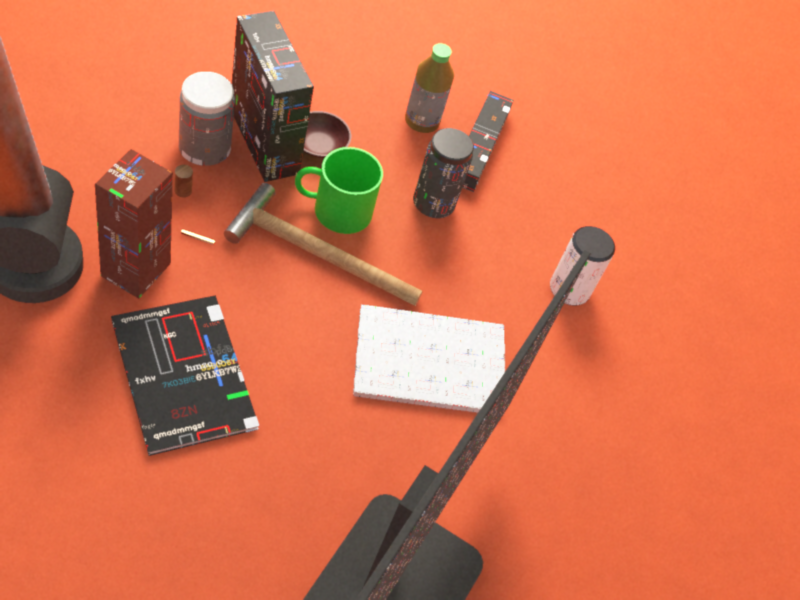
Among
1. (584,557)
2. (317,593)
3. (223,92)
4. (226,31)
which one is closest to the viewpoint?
(317,593)

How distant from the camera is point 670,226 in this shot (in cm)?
185.5

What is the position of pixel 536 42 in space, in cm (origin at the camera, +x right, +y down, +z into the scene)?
(25.0, -47.1, 205.3)

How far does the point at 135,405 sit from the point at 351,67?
0.75 metres

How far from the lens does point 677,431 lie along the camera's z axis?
1.63 metres

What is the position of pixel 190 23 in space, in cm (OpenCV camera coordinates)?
(-35.9, -47.3, 192.0)

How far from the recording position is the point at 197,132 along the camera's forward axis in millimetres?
1682

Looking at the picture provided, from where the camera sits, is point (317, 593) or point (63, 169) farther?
point (63, 169)

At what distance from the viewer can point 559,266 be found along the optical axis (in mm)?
1694

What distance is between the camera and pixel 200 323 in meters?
1.57

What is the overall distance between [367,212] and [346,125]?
19.1 cm

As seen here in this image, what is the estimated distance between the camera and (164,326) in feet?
5.12

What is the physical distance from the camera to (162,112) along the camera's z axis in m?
1.80

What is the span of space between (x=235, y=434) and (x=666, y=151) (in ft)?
3.06

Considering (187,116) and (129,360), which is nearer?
(129,360)

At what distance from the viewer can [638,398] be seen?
1.65 meters

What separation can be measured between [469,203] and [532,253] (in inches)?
5.19
